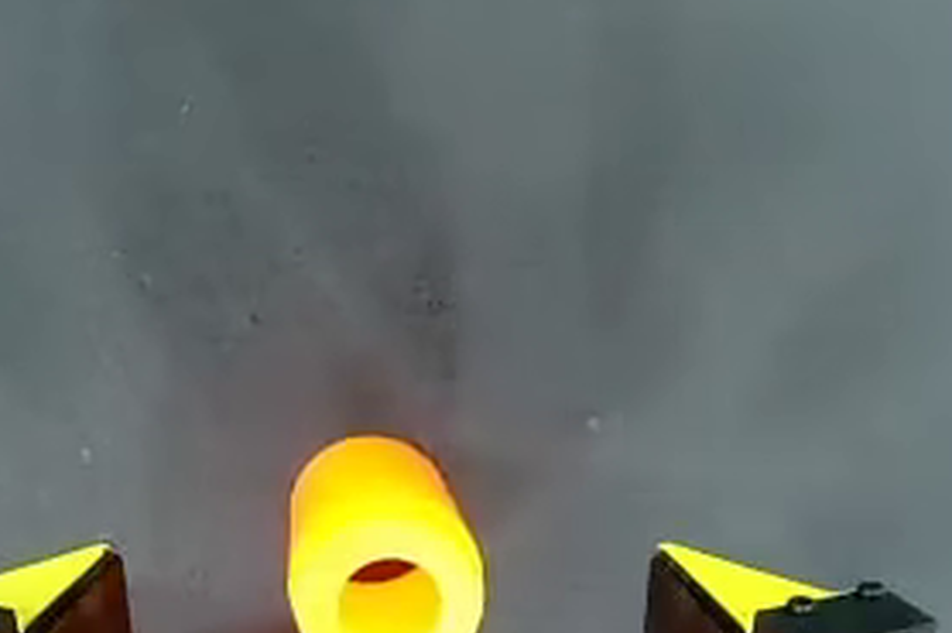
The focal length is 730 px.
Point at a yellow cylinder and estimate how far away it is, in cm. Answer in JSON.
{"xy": [381, 552], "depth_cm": 9.3}
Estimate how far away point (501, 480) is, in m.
0.148
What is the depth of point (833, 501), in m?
0.156
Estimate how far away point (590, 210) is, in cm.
15.3
